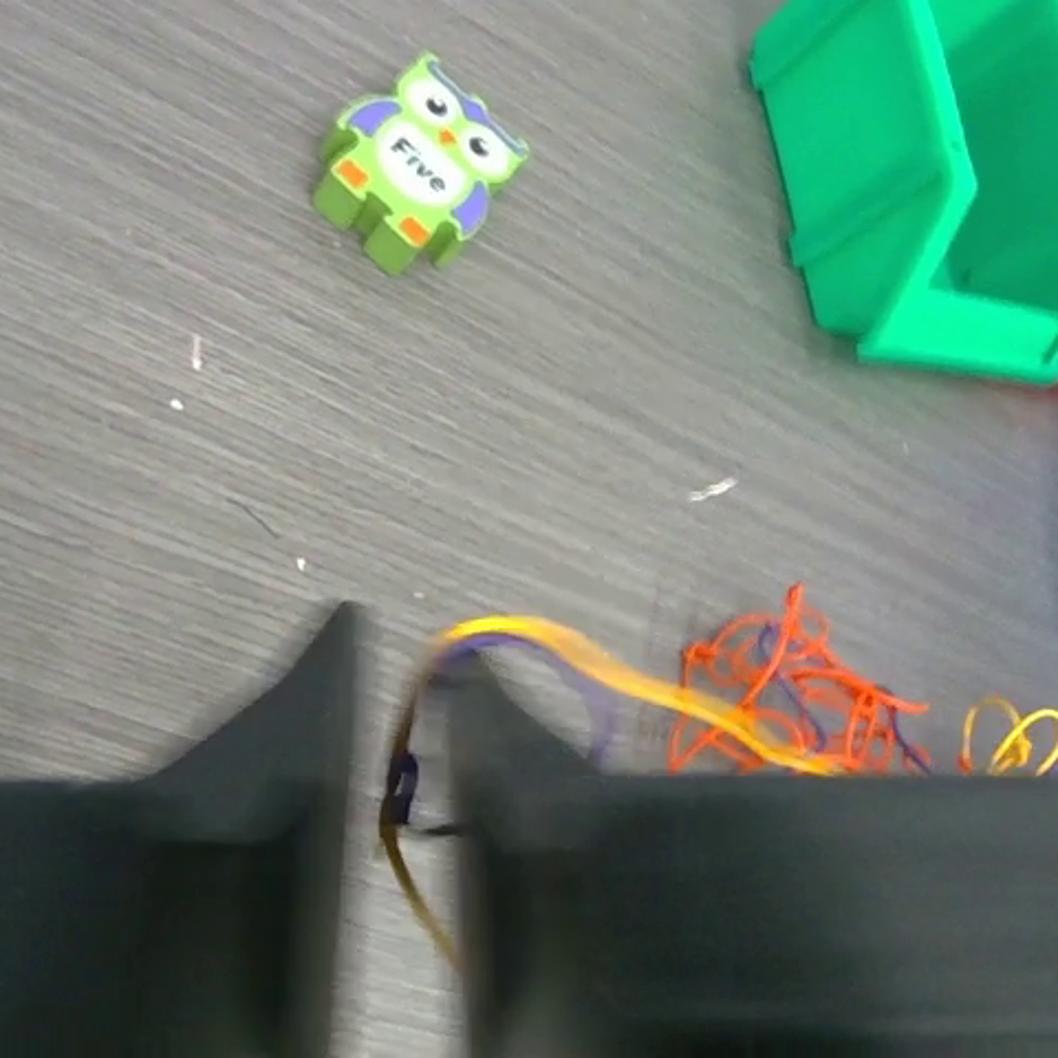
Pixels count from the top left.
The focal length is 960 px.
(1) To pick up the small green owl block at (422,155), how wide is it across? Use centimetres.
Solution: 5.5 cm.
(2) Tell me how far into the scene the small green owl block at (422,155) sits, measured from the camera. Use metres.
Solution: 0.304 m.
